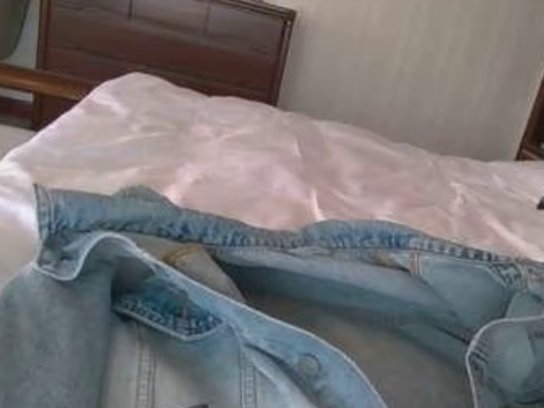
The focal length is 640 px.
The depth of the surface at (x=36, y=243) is 2 feet.
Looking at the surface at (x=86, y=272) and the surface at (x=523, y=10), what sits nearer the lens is the surface at (x=86, y=272).
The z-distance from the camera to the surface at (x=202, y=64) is 11 feet.
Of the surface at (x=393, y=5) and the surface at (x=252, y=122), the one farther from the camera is the surface at (x=393, y=5).
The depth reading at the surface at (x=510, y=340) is 2 feet.
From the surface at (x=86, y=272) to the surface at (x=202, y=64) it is 9 feet.
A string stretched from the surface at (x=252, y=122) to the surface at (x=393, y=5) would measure 8 feet.
